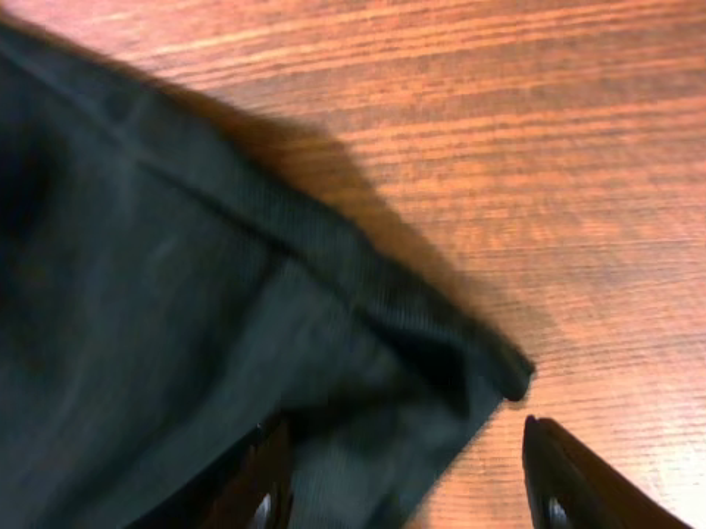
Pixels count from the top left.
How far left/right must the TCP travel to sit in line with the dark soft knit garment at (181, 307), in cm? Answer in a sentence.
Centering the tool tip on the dark soft knit garment calls for a sideways translation of 6.0 cm to the left.
Estimate how much forward motion is left before the fingertips draw even with the dark soft knit garment. (Unit: cm) Answer in a sentence.
The dark soft knit garment lies ahead of the gripper tips, along the gripper axis, by 3.3 cm.
For alignment with the dark soft knit garment, how much vertical motion in the tool frame does the gripper need, in cm? Answer in a sentence.
Measured in the wrist cam image, the dark soft knit garment's vertical distance from the end effector's aim line is 1.0 cm up.
